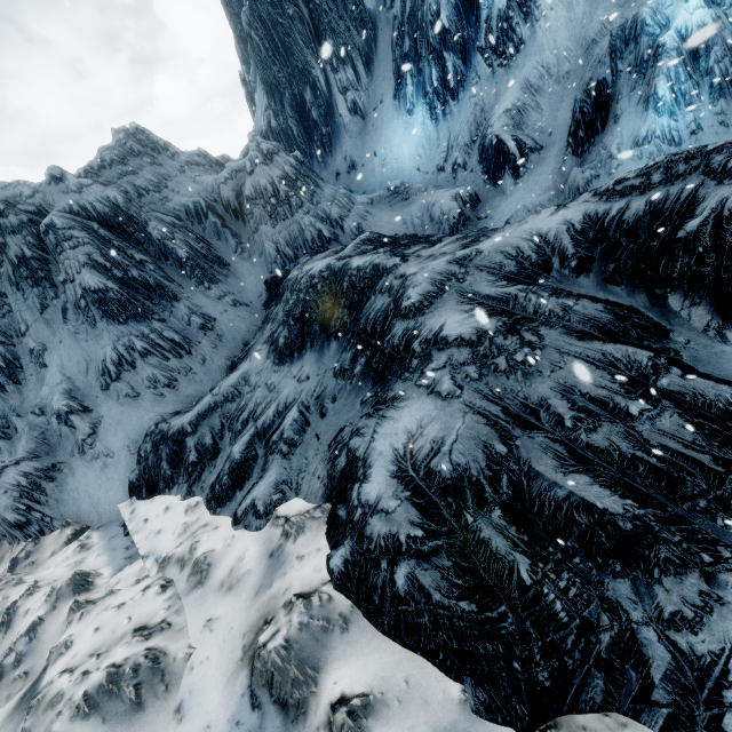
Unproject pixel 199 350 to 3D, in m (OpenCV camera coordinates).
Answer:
(-6.63, -0.62, 14.59)

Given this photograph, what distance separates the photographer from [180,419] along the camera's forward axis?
11711mm

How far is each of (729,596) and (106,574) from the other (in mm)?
11457

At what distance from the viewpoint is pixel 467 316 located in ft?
21.1

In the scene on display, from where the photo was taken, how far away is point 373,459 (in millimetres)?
5656

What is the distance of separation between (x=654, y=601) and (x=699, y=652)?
1.43ft

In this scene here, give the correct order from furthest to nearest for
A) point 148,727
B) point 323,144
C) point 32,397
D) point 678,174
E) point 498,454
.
1. point 323,144
2. point 32,397
3. point 678,174
4. point 148,727
5. point 498,454

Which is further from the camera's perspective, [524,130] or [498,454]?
[524,130]

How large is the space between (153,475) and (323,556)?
759cm

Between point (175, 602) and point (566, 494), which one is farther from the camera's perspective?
point (175, 602)

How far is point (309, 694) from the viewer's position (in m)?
4.33

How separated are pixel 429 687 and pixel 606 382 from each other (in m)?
4.23

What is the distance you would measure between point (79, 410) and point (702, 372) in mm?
16694

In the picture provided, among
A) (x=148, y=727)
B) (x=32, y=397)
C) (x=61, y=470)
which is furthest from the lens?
(x=32, y=397)

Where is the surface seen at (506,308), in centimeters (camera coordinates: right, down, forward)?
(246, -102, 643)

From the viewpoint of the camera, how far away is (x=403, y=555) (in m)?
4.57

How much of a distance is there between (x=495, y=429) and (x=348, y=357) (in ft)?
14.8

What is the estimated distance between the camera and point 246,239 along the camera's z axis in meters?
17.6

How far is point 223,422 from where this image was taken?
1070 cm

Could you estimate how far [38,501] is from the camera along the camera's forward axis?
1146 centimetres

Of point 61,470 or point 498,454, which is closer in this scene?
point 498,454

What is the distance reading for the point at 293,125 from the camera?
27.6 m

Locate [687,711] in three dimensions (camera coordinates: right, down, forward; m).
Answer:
(2.76, 2.97, 3.14)
